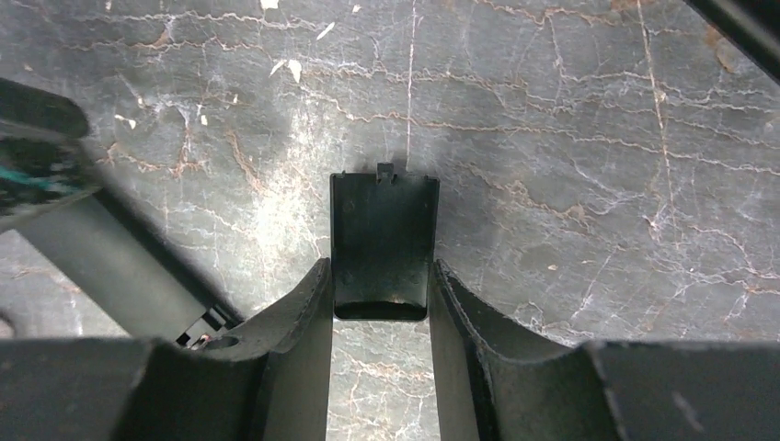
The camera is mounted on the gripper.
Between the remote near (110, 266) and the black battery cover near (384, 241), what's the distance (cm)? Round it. 12 cm
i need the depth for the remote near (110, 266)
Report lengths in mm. 164 mm
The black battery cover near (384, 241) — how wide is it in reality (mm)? 37 mm
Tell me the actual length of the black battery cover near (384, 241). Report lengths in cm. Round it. 6 cm
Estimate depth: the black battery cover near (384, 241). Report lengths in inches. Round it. 6 in
